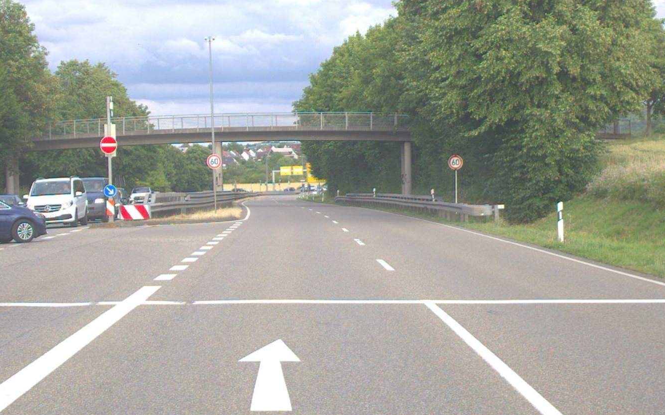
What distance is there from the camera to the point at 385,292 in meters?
22.8

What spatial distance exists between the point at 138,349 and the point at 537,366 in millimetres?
3616

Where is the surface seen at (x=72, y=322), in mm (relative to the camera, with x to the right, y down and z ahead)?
(-2761, 1215, 18102)

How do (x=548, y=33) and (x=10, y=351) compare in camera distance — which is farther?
(x=548, y=33)

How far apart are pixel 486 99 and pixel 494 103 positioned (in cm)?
50

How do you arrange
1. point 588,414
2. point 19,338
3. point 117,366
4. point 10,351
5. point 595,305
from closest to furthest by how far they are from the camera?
point 588,414 → point 117,366 → point 10,351 → point 19,338 → point 595,305

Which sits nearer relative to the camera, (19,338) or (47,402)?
(47,402)

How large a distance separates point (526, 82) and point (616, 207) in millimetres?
9100

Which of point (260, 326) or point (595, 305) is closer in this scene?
point (260, 326)

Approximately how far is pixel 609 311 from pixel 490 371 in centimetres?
638

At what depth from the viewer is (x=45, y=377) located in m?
12.9

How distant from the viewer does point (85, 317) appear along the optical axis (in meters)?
18.9

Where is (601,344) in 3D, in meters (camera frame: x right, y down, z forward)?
(2.48, 1.26, 15.77)

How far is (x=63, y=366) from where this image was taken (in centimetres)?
1370

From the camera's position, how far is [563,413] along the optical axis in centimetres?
1106

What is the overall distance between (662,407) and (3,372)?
16.9 ft

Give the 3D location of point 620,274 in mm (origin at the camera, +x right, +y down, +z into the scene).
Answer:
(4522, 1041, 26949)

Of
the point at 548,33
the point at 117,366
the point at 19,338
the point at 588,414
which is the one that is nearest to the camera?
the point at 588,414

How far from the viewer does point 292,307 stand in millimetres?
19921

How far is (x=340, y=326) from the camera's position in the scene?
17.4 metres

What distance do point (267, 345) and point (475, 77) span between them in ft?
160

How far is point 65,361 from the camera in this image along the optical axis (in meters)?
14.1

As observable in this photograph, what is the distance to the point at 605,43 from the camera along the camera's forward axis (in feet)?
205
